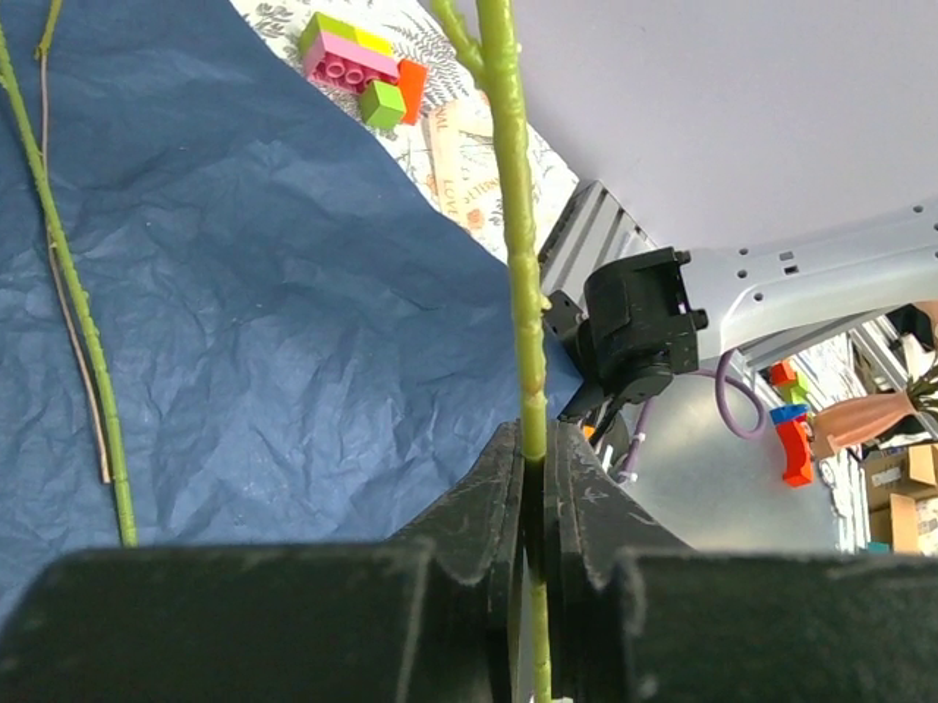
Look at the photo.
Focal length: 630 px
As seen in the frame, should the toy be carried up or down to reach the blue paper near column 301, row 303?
Down.
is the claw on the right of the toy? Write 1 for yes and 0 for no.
1
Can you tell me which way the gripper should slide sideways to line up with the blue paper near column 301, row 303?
Left.
